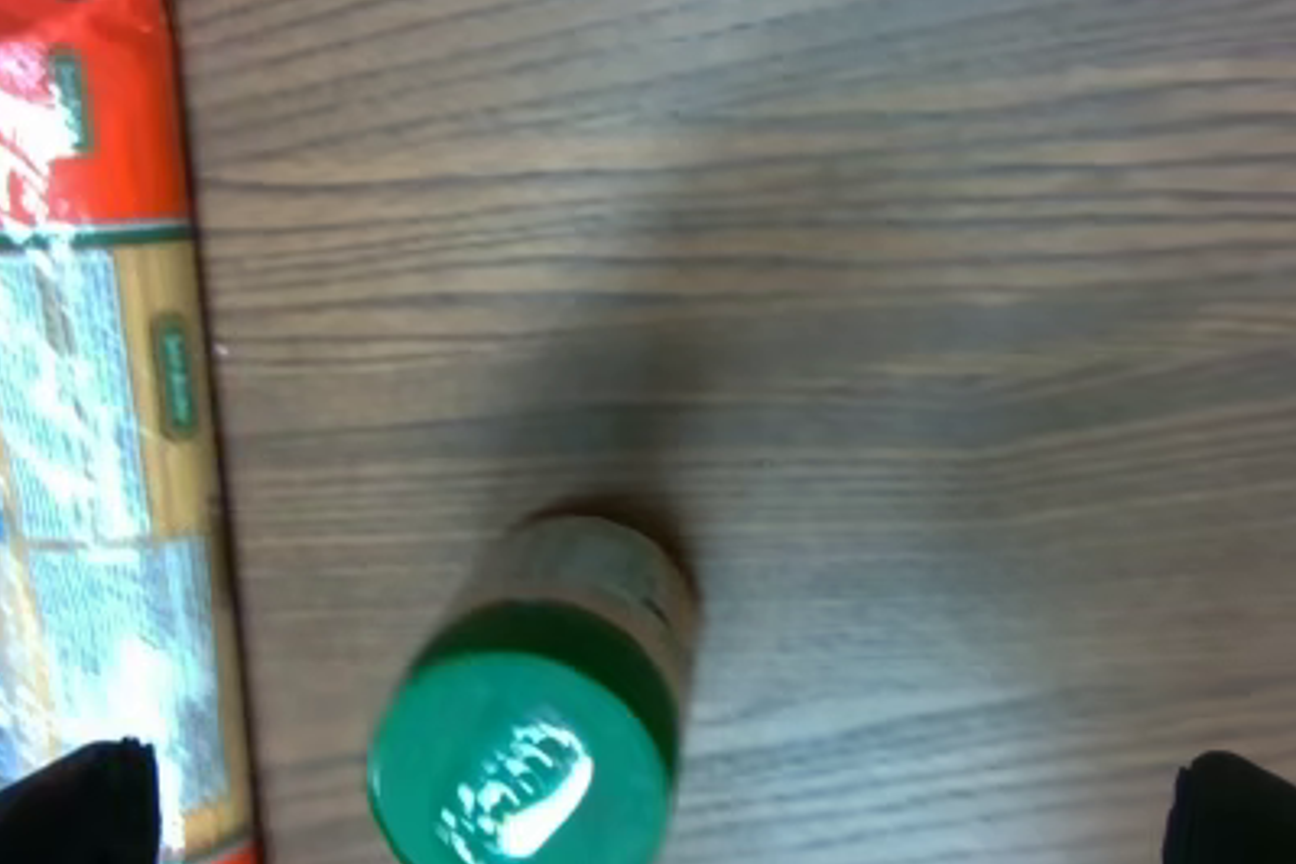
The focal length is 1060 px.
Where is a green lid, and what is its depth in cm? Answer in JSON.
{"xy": [524, 755], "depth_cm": 20.8}
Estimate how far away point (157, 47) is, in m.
0.259
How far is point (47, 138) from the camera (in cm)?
24.6
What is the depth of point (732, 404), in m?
0.278
